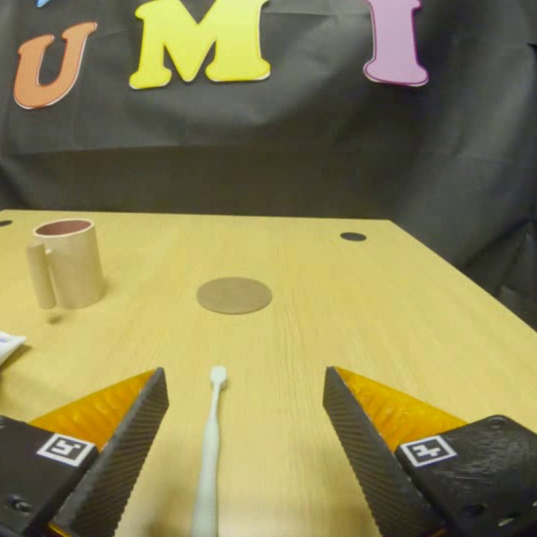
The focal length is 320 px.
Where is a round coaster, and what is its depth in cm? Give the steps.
Pixel: (234, 294)
Edges: (197, 295), (270, 295)
Size in pixels = 270 − 197 = 73 px
Physical size ≈ 9.0 cm
Distance = focal length × physical size ÷ size in pixels = 320 × 9.0 ÷ 73 = 39.5 cm
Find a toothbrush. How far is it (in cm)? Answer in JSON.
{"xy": [212, 466], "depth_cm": 14.5}
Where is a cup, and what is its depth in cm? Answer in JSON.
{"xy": [65, 267], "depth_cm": 30.9}
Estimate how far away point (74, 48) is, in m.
0.67
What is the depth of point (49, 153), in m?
0.72
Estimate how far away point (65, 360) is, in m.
0.24
